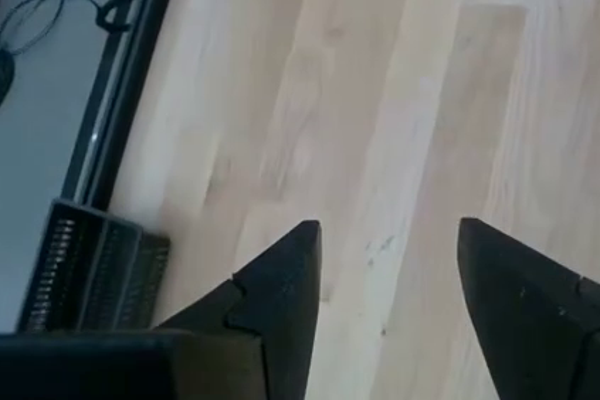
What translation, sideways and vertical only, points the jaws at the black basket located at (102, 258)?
24.3 centimeters to the left / 18.8 centimeters down
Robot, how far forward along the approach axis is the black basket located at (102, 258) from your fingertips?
28.0 centimeters
